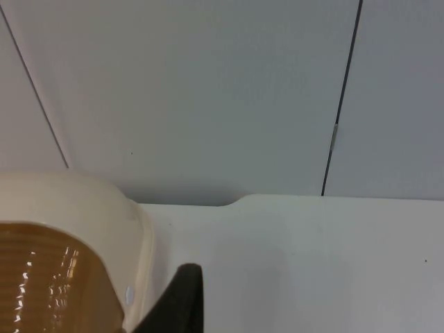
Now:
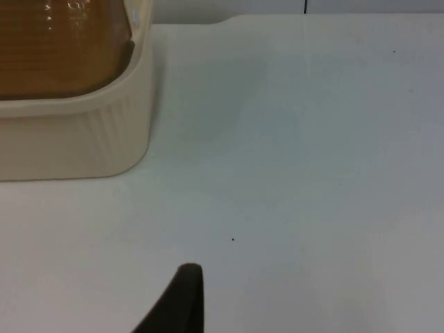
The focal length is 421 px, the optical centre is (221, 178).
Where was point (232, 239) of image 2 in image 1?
out of view
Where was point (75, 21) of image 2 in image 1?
out of view
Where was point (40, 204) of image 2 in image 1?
out of view
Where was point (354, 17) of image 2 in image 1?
[378, 205]
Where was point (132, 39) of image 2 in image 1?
[124, 324]
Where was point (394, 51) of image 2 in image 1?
[426, 262]
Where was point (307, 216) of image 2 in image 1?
out of view
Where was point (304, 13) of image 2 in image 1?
[322, 195]
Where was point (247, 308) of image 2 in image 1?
out of view
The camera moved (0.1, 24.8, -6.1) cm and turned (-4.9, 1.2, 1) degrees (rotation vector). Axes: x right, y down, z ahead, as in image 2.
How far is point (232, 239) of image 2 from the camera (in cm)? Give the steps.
Match in image 1: out of view, so can't triangulate
Depth by eye ≈ 44.1 cm
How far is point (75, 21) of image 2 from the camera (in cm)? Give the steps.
Match in image 1: out of view, so can't triangulate
Depth by eye ≈ 38.9 cm
